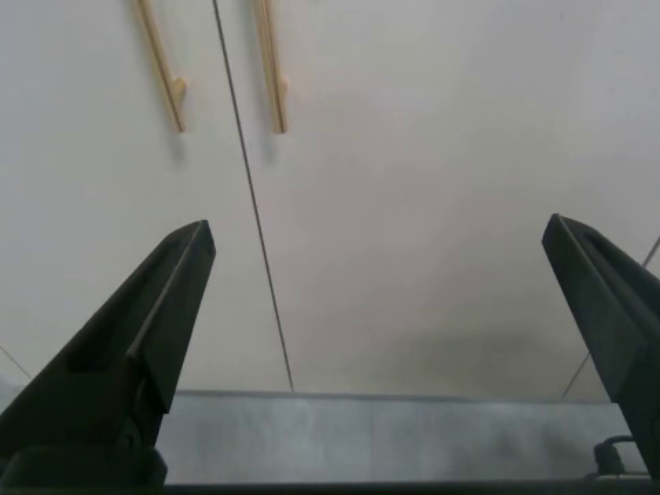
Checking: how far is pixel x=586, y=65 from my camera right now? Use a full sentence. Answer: From the look of it, pixel x=586, y=65 is 0.323 metres from the camera.
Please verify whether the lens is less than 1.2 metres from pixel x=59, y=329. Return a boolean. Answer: True
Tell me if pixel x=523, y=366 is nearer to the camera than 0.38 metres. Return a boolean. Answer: False
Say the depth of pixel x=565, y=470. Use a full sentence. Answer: From the viewpoint of this photo, pixel x=565, y=470 is 0.699 metres away.
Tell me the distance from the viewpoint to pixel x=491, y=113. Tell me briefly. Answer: Pixel x=491, y=113 appears at a camera distance of 0.355 metres.
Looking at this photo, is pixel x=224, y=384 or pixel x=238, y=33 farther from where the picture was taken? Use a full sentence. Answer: Of the pair pixel x=224, y=384 and pixel x=238, y=33, the one farther out is pixel x=224, y=384.
